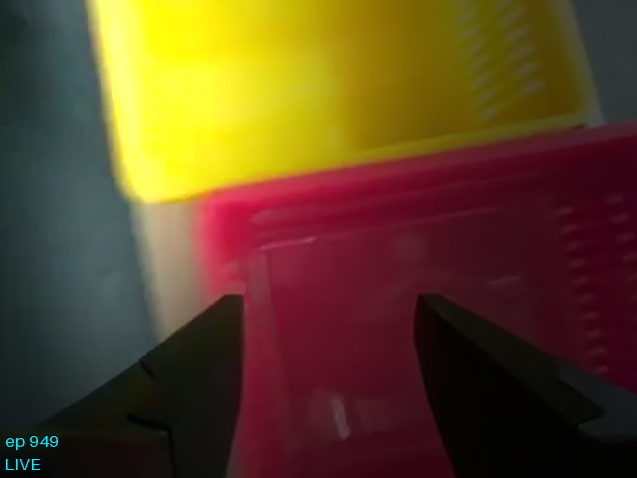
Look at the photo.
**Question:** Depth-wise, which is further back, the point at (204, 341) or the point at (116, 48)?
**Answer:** point at (116, 48)

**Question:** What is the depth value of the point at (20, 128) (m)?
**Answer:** 0.260

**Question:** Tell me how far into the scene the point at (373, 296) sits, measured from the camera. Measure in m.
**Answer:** 0.227

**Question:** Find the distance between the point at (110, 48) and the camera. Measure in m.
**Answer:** 0.167

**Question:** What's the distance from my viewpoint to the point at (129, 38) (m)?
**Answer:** 0.171

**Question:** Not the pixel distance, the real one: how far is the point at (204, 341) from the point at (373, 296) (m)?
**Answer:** 0.151

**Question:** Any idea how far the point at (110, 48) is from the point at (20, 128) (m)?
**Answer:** 0.125

